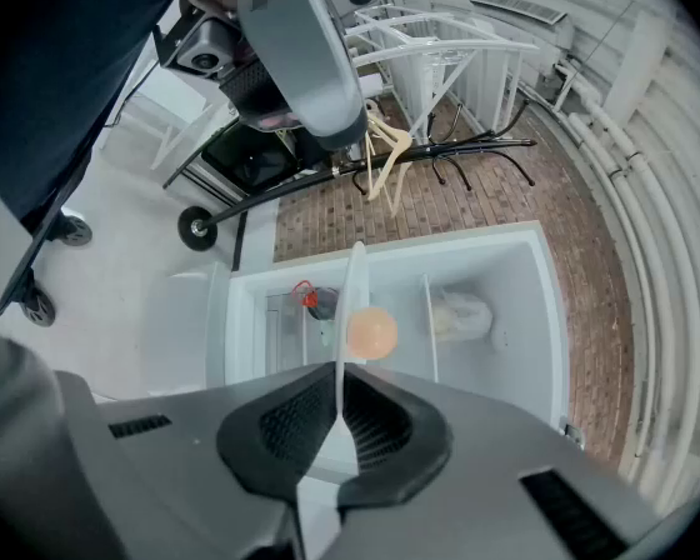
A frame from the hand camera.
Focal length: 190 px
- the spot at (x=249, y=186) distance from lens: 1.052 metres.
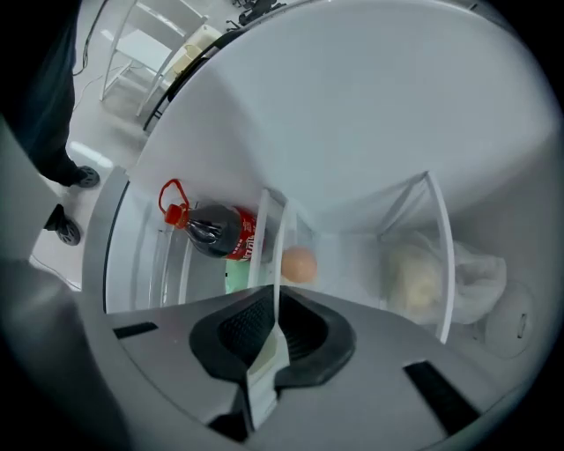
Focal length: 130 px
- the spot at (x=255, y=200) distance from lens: 0.213 metres.
